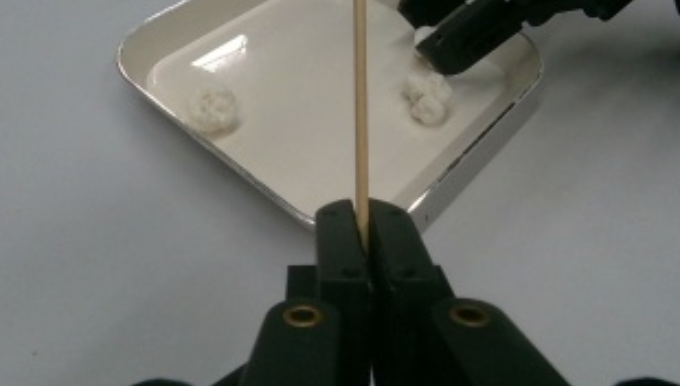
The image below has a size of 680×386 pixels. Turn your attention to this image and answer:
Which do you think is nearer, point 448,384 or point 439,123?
point 448,384

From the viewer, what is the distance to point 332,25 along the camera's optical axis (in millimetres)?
252

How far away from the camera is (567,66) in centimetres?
25.1

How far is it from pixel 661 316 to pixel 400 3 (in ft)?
0.56

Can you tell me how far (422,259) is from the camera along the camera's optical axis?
0.271 ft

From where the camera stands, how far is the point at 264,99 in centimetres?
21.5

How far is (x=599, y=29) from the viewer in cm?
27.4

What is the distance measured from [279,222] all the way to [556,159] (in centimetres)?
12.3

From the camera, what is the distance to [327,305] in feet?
0.24

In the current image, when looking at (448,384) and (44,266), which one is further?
(44,266)

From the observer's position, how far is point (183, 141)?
199 mm

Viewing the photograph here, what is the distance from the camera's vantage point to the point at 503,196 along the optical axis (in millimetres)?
197

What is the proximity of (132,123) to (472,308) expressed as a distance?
17.7 centimetres

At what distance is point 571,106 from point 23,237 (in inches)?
9.50

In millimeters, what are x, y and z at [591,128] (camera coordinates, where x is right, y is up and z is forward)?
(114, 29, 225)

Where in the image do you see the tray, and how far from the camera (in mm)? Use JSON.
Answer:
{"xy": [174, 38], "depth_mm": 226}

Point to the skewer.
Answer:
(358,82)

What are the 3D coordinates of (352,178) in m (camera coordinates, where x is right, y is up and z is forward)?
(0.005, 0.006, 0.193)

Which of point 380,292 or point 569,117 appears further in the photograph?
point 569,117
